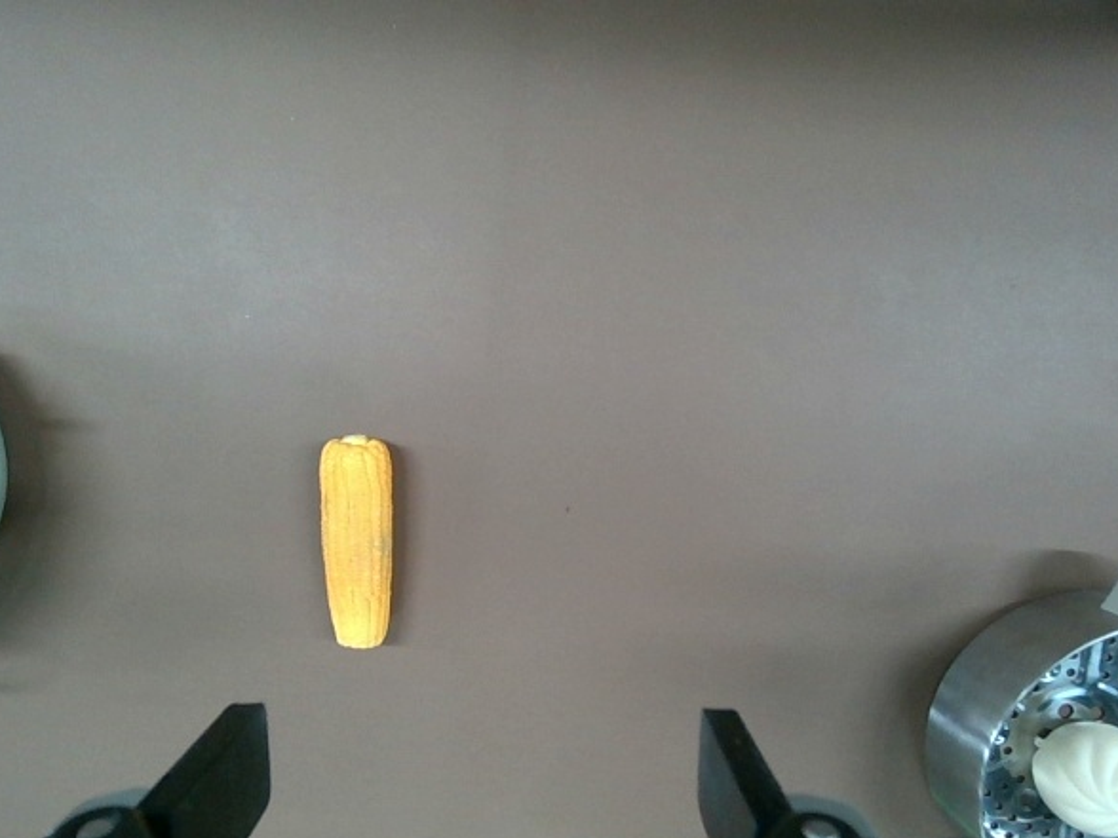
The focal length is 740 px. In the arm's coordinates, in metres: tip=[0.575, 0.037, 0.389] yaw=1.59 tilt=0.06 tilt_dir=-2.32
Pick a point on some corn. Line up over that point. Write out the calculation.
Corn: at (354, 464)
Going straight down, the gripper lands at: (543, 500)
Gap right in the picture ≈ -0.130 m
Gap up in the picture ≈ 0.033 m
Picture right, in the arm's axes = (cos(yaw), sin(yaw)) = (cos(1.59), sin(1.59)) = (-0.019, 1.000)
Picture up, in the arm's axes = (-sin(yaw), cos(yaw)) = (-1.000, -0.019)
Move = gap right × picture right + gap up × picture up = -0.130 × (-0.019, 1.000) + 0.033 × (-1.000, -0.019) = (-0.031, -0.131) m
Target = tip + move = (0.575, 0.037) + (-0.031, -0.131) = (0.544, -0.094) m
Length of the move = √((-0.031)² + (-0.131)²) = 0.135 m
Already lined up (within 0.02 m)? 0.135 ≥ 0.02, so no
